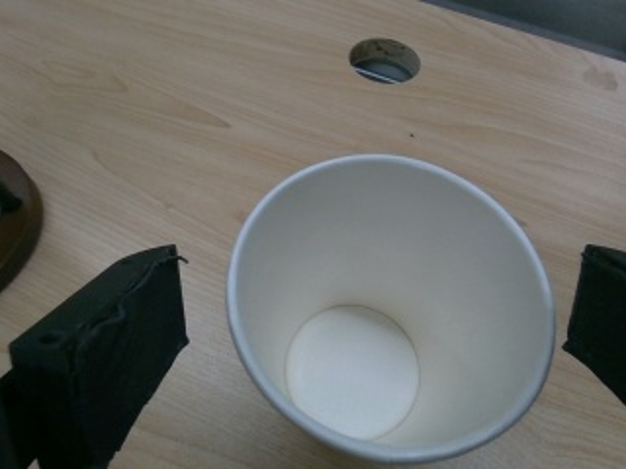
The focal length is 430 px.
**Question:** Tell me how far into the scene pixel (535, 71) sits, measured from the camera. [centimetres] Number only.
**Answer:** 29.1

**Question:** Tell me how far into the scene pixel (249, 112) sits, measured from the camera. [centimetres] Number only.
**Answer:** 25.9

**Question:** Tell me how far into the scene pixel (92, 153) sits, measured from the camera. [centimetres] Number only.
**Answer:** 23.9

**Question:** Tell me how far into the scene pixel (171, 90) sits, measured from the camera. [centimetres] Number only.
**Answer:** 26.7

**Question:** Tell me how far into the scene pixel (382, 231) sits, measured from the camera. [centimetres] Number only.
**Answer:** 13.7

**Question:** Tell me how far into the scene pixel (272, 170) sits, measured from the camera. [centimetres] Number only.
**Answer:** 23.7

